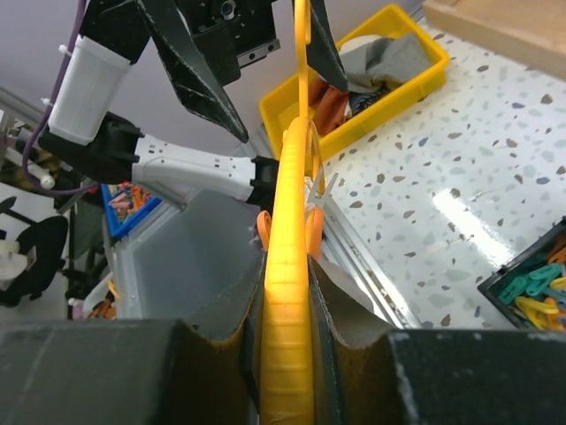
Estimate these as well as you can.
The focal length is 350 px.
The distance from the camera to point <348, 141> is 708mm.
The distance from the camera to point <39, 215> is 2310mm.
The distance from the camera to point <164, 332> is 37mm.
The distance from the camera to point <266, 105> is 851mm.
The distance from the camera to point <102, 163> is 501mm.
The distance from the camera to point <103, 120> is 495mm.
